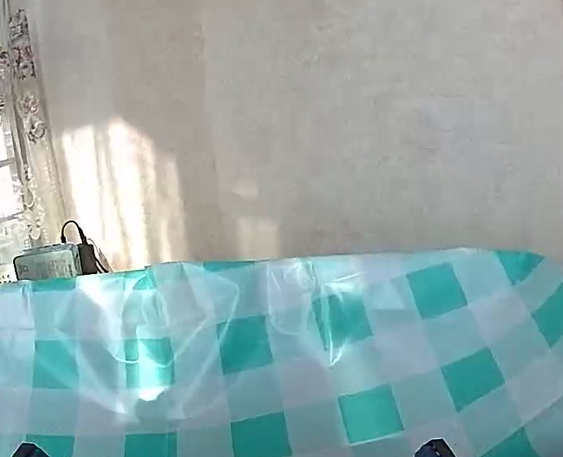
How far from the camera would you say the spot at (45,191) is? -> 1.255 metres
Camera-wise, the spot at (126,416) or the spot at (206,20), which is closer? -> the spot at (126,416)
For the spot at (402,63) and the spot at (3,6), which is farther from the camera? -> the spot at (3,6)
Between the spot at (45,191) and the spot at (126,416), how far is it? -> 0.938 metres
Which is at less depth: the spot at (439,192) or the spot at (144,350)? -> the spot at (144,350)
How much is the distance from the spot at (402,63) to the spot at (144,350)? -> 0.609 metres
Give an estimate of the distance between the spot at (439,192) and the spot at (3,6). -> 1.144 metres
